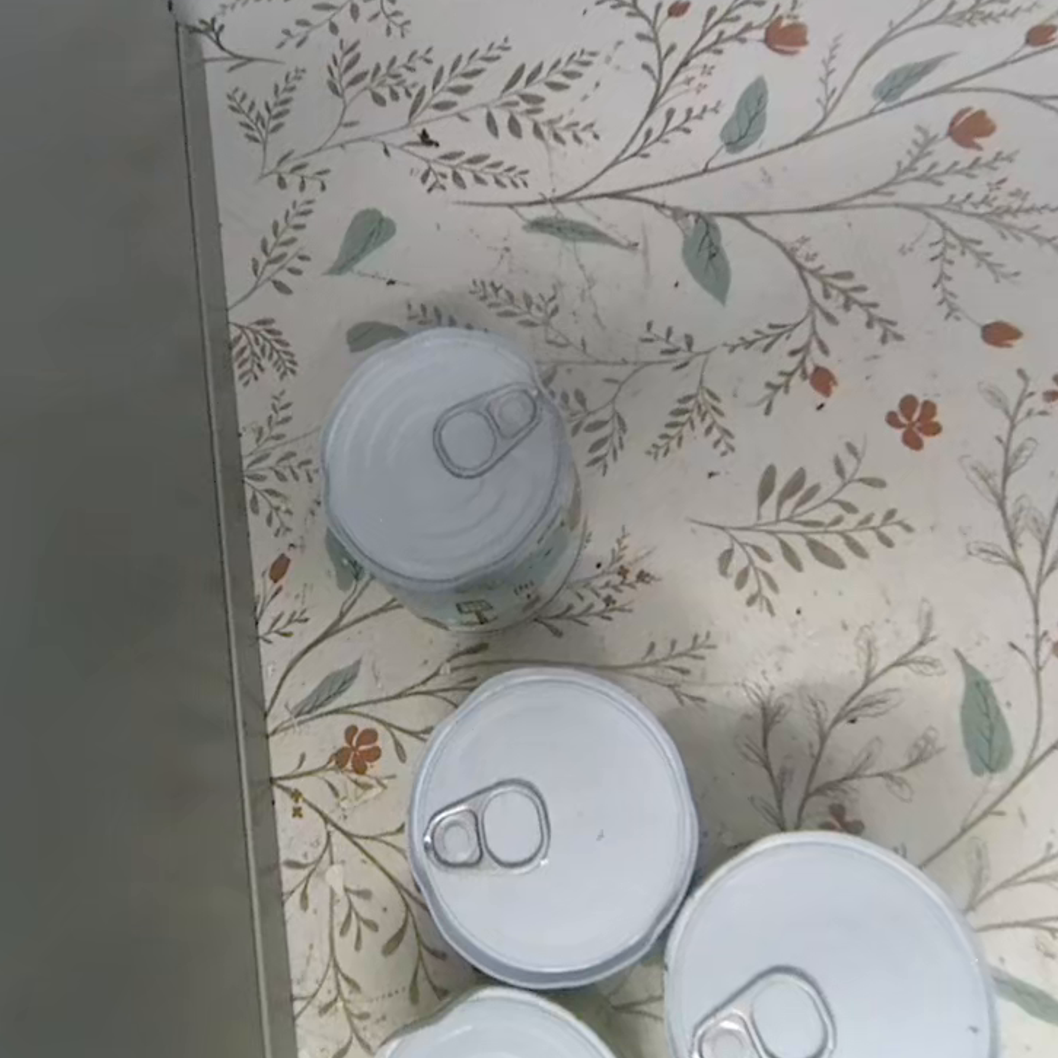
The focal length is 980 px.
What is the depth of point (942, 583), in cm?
30.6
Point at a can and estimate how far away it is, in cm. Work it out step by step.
Pixel: (451, 477)
Edge pixels: (326, 492), (572, 465)
Size in pixels = √((572 − 326)² + (492 − 465)²) = 247 px
Physical size ≈ 7.3 cm
Depth = focal length × physical size / size in pixels = 980 × 7.3 / 247 = 29.0 cm
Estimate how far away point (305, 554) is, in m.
0.35
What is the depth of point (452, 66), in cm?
39.6
